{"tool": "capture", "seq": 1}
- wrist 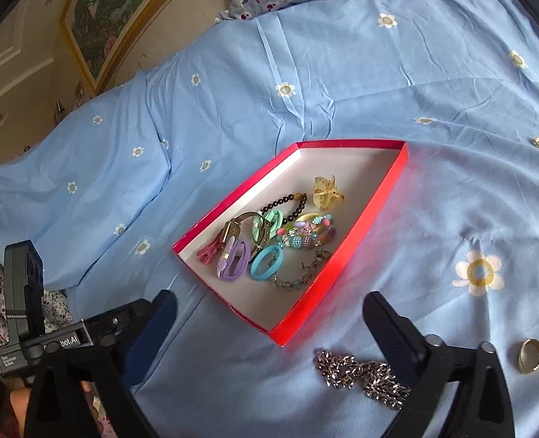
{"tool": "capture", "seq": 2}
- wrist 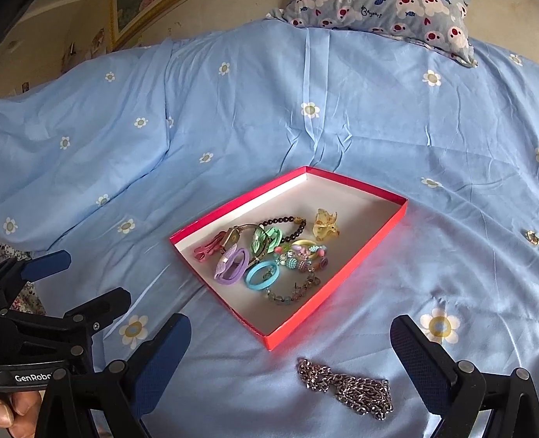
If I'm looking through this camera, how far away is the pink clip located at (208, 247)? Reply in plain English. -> It's 30.6cm away.
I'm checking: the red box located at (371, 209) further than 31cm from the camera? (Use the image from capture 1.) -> No.
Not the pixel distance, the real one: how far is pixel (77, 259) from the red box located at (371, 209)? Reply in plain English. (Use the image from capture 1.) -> Estimated: 76.7cm.
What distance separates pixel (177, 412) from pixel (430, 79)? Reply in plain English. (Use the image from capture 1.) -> approx 62.6cm
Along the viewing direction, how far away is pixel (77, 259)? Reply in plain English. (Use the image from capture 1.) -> Estimated at 51.1cm.
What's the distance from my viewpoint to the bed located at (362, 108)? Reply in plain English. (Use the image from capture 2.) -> The camera is 49.4cm from the bed located at (362, 108).
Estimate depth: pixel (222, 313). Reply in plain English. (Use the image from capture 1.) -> It's 20.4cm away.
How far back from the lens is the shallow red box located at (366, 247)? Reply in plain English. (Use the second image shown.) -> Estimated at 24.9cm.
